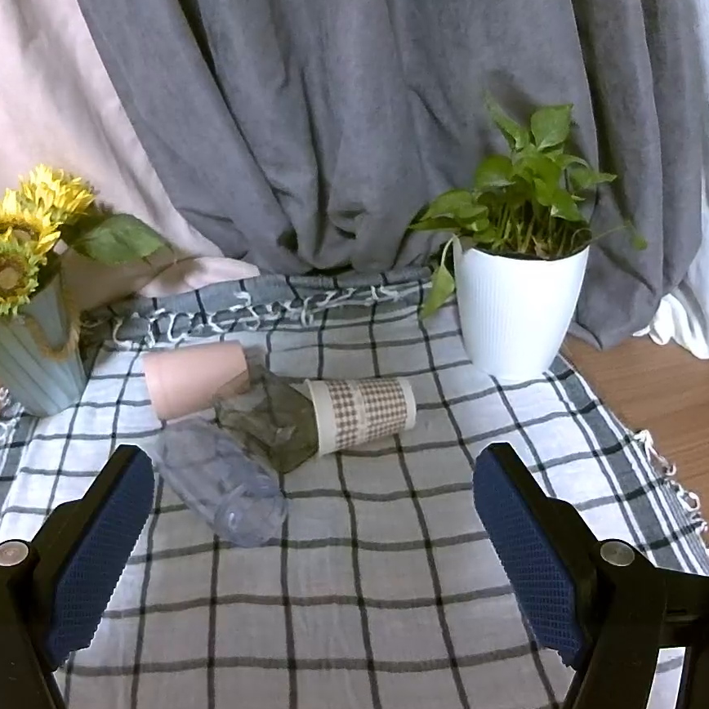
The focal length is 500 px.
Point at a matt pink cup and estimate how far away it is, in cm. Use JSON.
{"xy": [195, 378], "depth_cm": 50.9}
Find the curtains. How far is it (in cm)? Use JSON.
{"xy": [305, 42], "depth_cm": 49.3}
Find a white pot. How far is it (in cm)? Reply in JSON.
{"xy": [518, 307], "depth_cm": 44.9}
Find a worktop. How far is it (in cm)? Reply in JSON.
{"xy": [706, 409], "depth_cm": 41.8}
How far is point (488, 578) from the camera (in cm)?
33.4
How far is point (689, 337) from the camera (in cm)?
49.3
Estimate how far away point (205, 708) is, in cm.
27.2
